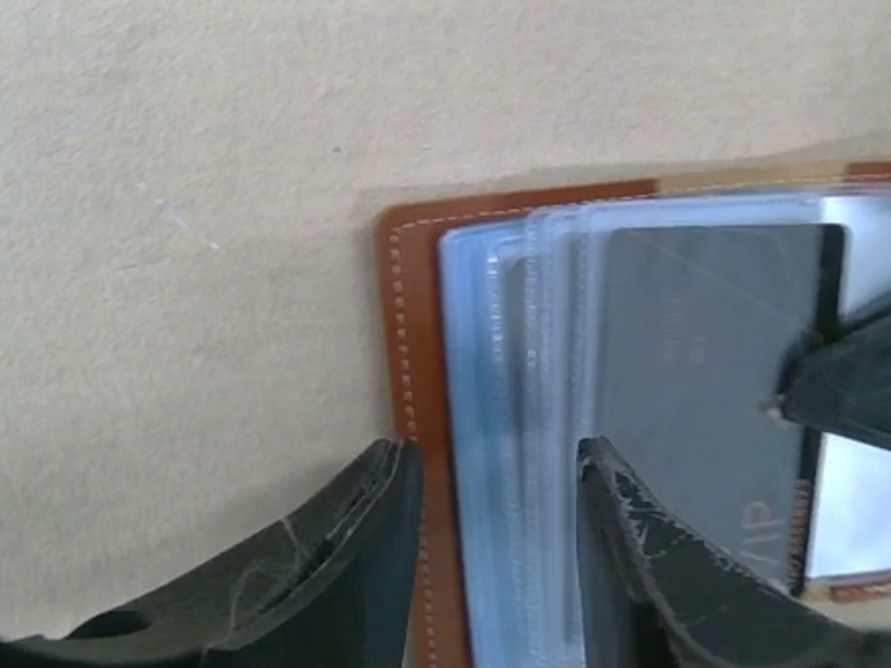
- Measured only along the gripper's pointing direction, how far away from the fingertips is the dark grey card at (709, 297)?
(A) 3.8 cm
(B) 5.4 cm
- (A)
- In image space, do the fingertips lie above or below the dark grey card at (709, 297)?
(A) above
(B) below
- (B)
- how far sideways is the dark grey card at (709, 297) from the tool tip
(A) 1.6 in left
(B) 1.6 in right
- (B)
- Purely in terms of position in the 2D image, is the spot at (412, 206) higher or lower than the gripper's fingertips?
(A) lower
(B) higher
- (B)
